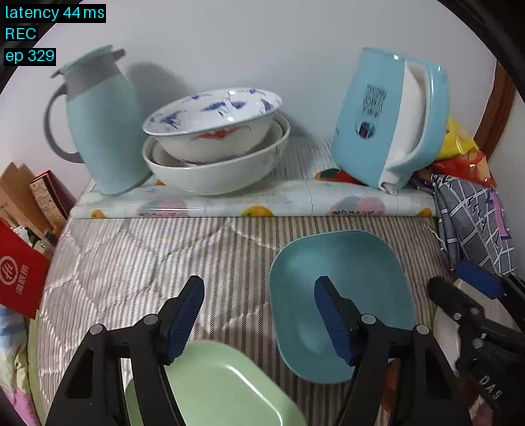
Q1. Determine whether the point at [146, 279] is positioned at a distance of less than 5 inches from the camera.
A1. no

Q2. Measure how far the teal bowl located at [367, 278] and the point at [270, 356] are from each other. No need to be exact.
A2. Between the teal bowl located at [367, 278] and the point at [270, 356], the distance is 5 inches.

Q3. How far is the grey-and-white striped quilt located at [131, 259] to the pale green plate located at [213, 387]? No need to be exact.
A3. Measured point to point, the grey-and-white striped quilt located at [131, 259] and the pale green plate located at [213, 387] are 7 inches apart.

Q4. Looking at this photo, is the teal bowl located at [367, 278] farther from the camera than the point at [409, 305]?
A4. yes

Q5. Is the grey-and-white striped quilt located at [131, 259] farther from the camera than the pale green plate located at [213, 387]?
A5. yes

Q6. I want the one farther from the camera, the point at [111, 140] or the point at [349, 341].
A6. Depth comparison of the point at [111, 140] and the point at [349, 341]: the farther is the point at [111, 140].

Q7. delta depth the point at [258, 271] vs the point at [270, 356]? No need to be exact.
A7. From the viewpoint, the point at [258, 271] is farther than the point at [270, 356] by approximately 2 inches.

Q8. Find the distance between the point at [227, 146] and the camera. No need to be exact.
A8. The point at [227, 146] has a depth from the camera of 8 inches.

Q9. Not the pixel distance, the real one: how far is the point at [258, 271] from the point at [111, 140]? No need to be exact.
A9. distance from the point at [258, 271] to the point at [111, 140] is roughly 11 inches

